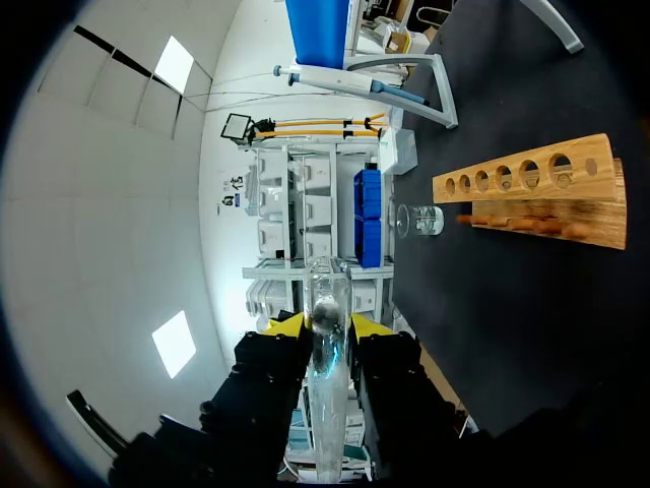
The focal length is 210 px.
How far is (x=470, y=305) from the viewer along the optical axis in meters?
0.280

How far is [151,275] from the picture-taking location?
149.5 centimetres

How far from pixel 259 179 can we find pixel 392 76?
2189mm

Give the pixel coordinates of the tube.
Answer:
(325,295)

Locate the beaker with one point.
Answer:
[418, 218]

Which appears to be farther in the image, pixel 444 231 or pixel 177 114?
pixel 177 114

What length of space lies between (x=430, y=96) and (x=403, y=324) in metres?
2.048

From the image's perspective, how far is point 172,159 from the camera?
173.6 cm

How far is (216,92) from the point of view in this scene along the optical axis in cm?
216.5

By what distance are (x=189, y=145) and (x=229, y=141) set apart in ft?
1.691

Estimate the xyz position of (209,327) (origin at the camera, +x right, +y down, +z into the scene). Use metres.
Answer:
(-1.645, 1.242, 2.430)

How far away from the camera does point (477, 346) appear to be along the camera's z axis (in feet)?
0.793

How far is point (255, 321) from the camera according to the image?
2536 millimetres

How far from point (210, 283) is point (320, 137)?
2223mm

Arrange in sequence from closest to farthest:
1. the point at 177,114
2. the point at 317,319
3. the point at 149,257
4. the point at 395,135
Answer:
the point at 317,319 → the point at 395,135 → the point at 149,257 → the point at 177,114

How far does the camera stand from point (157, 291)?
1.564 m

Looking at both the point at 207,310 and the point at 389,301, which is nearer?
the point at 389,301

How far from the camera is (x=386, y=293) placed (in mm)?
2230

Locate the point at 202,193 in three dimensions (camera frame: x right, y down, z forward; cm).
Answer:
(-160.0, -55.5, 233.3)
